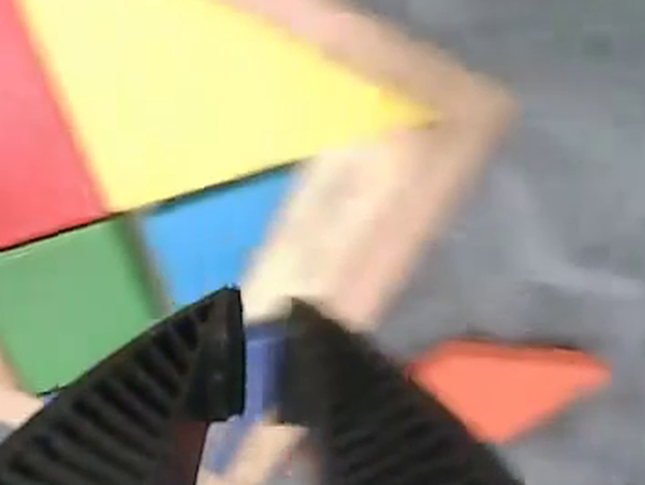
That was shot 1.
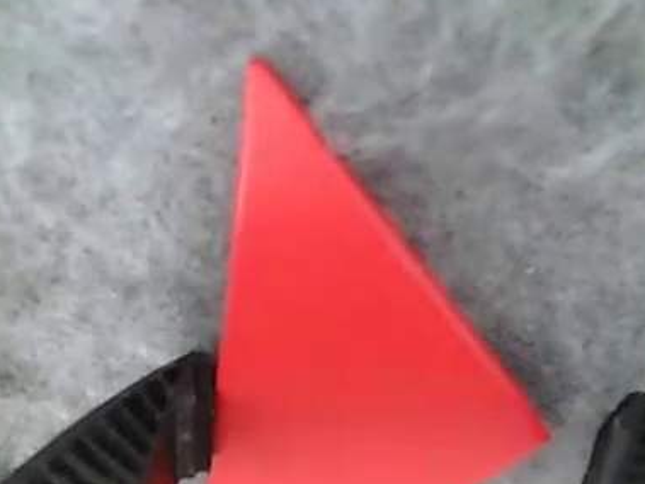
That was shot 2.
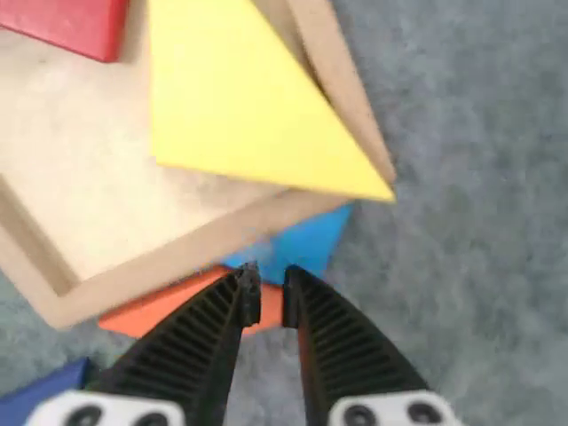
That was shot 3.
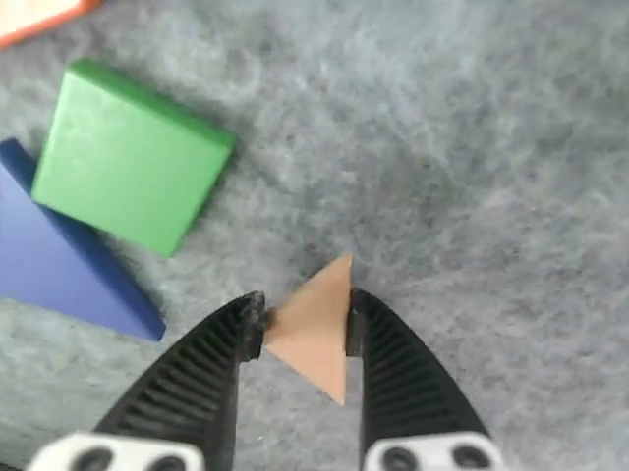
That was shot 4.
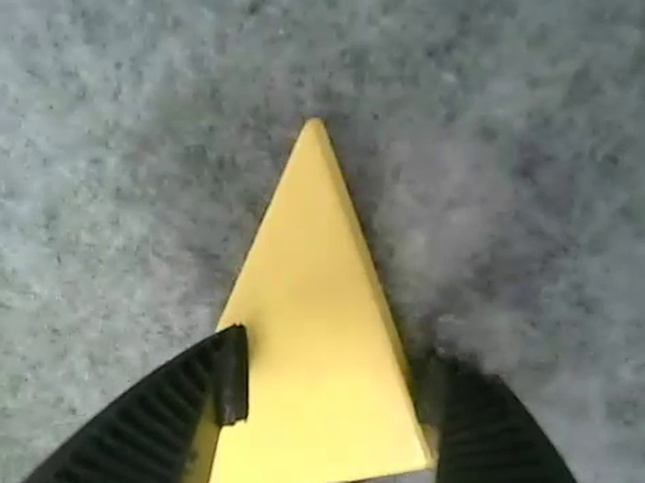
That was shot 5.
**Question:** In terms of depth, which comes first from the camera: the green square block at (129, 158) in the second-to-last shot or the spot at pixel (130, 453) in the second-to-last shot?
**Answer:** The spot at pixel (130, 453) in the second-to-last shot, it seems.

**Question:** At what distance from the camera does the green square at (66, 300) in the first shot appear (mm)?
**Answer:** 182 millimetres or so.

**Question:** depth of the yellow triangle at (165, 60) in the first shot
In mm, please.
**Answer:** It's roughly 162 millimetres from the lens.

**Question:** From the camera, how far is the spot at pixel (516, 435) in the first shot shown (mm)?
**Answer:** The spot at pixel (516, 435) in the first shot shown sits about 210 millimetres away.

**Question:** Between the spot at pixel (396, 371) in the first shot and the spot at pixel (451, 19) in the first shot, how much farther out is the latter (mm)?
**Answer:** Roughly 55 millimetres farther from the camera.

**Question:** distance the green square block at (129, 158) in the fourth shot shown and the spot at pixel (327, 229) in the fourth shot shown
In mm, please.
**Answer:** It's about 50 millimetres.

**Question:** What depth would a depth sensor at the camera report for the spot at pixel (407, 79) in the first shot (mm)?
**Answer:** The depth is 163 millimetres.

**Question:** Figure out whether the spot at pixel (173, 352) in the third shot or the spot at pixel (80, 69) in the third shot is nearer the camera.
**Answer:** The spot at pixel (173, 352) in the third shot is closest.

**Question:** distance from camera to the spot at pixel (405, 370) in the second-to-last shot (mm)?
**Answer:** I'd estimate 95 millimetres.

